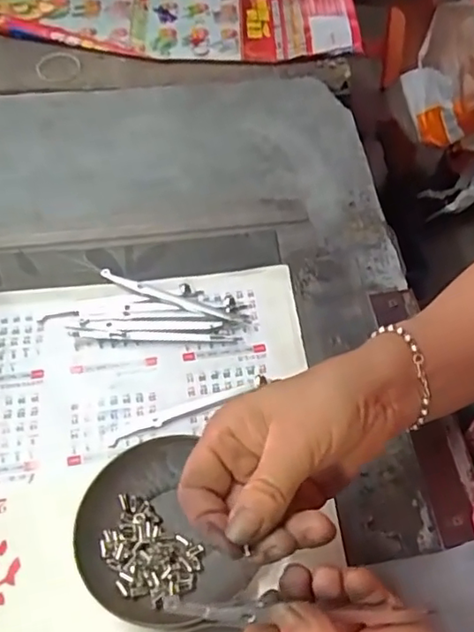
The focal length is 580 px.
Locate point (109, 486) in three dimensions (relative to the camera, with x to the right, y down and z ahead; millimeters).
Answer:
(-79, 112, 376)

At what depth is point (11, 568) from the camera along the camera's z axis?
36.3 cm

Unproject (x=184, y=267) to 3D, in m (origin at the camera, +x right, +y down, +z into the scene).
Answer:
(-0.038, -0.036, 0.492)

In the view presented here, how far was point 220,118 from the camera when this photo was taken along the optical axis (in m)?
0.606

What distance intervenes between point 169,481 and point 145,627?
3.52 inches

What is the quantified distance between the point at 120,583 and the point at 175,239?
0.281 meters

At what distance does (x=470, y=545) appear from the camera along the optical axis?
1.115 feet

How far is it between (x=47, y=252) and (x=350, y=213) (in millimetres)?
260

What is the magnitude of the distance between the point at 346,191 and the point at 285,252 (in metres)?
0.088

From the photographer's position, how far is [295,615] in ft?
0.776

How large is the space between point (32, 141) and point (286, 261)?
27.6 cm

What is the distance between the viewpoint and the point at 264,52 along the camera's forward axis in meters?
0.662

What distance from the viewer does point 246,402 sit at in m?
0.293

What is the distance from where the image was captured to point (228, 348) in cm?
44.6

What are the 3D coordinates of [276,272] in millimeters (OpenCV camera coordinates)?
(36, -32, 483)

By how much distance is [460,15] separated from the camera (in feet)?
3.617

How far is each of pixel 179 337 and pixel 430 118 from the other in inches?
33.03

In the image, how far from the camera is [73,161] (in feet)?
1.870
